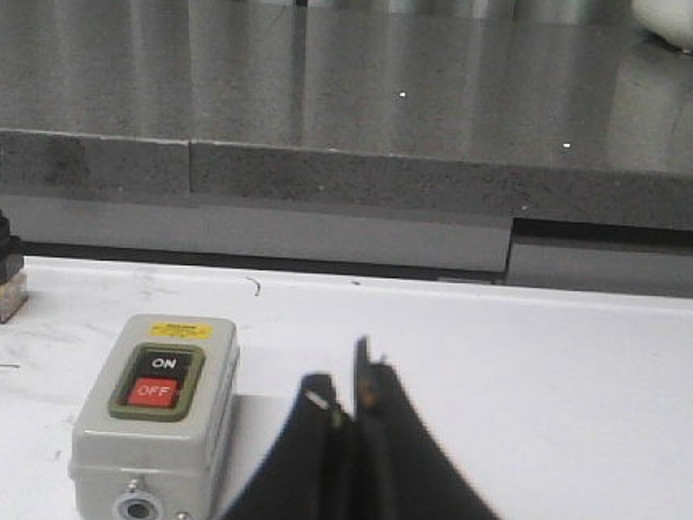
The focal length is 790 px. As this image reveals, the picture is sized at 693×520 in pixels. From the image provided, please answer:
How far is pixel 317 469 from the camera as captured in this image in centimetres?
8.6

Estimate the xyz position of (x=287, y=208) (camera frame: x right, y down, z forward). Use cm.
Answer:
(-4.2, -3.6, 55.1)

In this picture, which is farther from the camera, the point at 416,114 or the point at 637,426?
the point at 416,114

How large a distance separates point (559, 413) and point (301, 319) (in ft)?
0.547

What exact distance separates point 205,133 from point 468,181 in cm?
18.1

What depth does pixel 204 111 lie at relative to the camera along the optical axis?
0.581m

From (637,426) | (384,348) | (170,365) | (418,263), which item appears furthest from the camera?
(418,263)

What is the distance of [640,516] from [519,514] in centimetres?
5.6

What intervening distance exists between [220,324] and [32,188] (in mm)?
221

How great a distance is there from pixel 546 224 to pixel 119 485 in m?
0.348

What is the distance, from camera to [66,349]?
0.460m

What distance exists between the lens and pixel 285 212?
55.3cm

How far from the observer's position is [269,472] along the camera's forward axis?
8.6 centimetres

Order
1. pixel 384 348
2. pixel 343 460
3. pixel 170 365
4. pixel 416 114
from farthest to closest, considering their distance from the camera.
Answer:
pixel 416 114
pixel 384 348
pixel 170 365
pixel 343 460

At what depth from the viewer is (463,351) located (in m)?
0.487

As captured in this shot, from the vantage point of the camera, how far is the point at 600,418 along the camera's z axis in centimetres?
43.7

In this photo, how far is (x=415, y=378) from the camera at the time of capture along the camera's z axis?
45.9cm

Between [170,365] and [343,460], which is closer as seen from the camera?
[343,460]

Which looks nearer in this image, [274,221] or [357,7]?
[274,221]

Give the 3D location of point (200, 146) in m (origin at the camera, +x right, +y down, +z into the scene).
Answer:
(-0.097, -0.075, 0.519)

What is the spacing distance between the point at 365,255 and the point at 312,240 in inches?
1.57

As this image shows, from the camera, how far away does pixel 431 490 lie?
0.082 meters

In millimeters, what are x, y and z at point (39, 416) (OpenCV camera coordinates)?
(-156, 79, 406)
